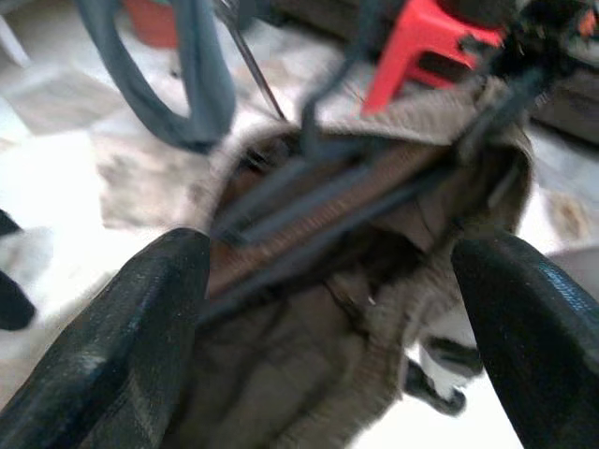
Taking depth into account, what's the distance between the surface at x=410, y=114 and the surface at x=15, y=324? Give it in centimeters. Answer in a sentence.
The segment joining the surface at x=410, y=114 and the surface at x=15, y=324 has a length of 92.1 cm.
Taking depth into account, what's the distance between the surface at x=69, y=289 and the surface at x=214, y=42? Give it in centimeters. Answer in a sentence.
The segment joining the surface at x=69, y=289 and the surface at x=214, y=42 has a length of 64.9 cm.
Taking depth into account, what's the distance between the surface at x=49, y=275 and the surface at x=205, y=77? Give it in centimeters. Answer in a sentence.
The segment joining the surface at x=49, y=275 and the surface at x=205, y=77 has a length of 59.6 cm.
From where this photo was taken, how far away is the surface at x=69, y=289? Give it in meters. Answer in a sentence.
The surface at x=69, y=289 has a depth from the camera of 0.870 m.
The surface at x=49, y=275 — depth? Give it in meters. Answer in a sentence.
The range from the camera to the surface at x=49, y=275 is 0.881 m.
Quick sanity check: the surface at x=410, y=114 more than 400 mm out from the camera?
no
